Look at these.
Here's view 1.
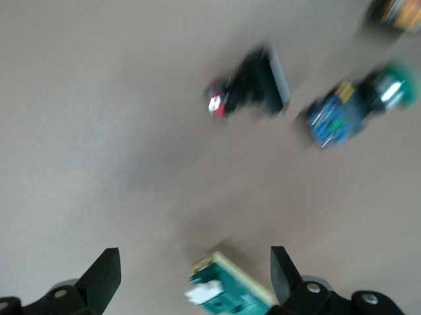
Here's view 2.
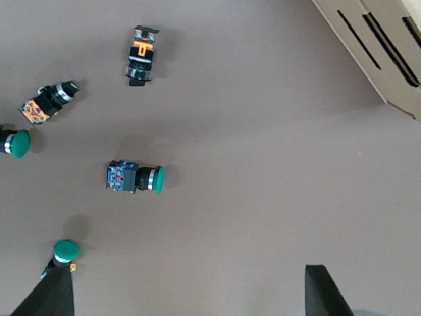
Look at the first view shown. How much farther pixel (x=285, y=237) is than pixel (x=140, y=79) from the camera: 8 centimetres.
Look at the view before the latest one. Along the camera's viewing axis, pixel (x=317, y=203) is 28 centimetres out.
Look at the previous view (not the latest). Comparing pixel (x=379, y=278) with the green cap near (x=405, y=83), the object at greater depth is pixel (x=379, y=278).
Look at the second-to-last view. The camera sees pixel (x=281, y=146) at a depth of 25 centimetres.
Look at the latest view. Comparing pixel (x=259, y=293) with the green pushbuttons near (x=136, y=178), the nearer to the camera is the green pushbuttons near (x=136, y=178).
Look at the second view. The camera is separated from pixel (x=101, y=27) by 51 centimetres.
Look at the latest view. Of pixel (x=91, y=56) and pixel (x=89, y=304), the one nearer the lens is pixel (x=91, y=56).
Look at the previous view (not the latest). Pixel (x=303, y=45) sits 21 centimetres from the camera.
